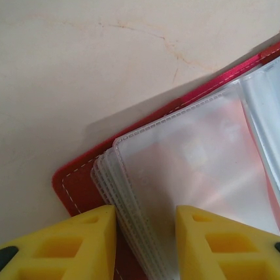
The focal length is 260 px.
[request] How far is it from the fingertips to the red cover at x=80, y=184, in centimetres? Round it. Digits only.
[reply] 3
